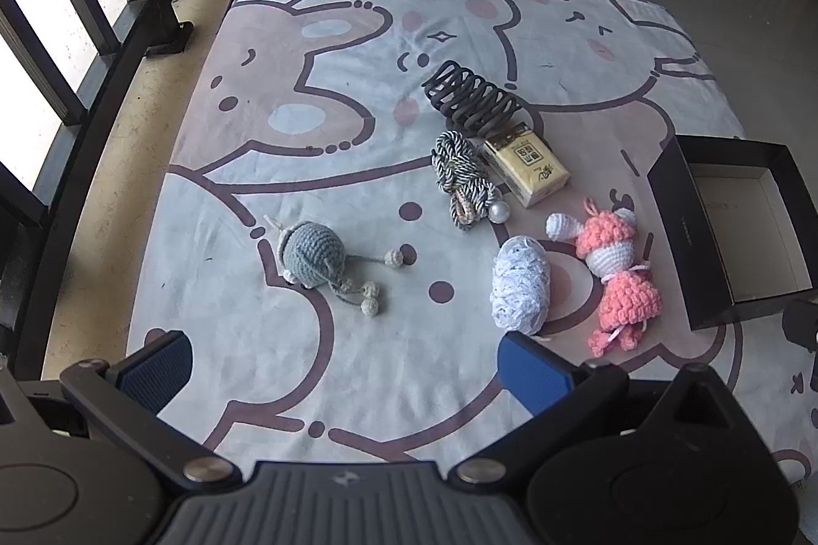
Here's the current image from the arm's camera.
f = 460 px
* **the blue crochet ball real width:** 54 mm
